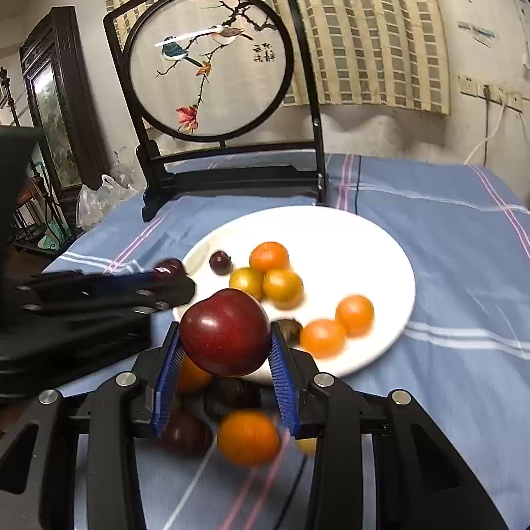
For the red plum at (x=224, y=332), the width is 3.6 centimetres.
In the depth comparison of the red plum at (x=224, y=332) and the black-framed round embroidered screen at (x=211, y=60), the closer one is the red plum.
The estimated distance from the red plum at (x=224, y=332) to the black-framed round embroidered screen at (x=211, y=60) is 43.8 centimetres.
